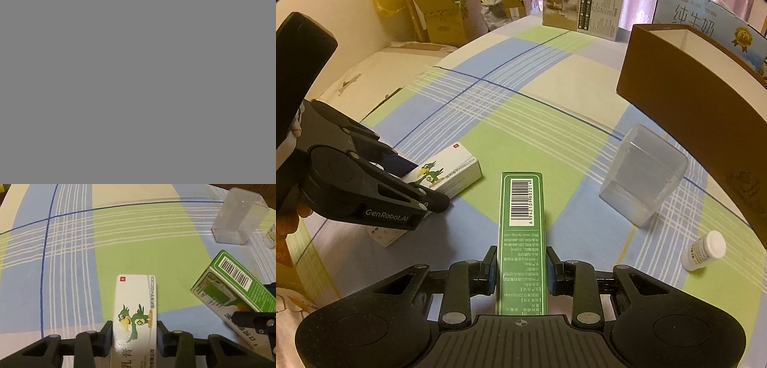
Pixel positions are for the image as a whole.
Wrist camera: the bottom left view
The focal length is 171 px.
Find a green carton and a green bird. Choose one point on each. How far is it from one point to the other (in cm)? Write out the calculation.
Green carton: at (238, 284), depth ~ 13.8 cm
Green bird: at (140, 318), depth ~ 15.2 cm
Gap across the image ~ 9.6 cm
Depth gap = 15.2 - 13.8 = 1.4 cm
Distance = sqrt(gap across the image**2 + depth gap**2) = sqrt(9.6**2 + 1.4**2) = 9.7 cm
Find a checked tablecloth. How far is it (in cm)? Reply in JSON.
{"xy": [71, 252], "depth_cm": 21.2}
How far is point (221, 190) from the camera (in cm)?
28.5
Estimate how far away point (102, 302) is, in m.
0.186
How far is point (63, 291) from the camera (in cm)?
19.0
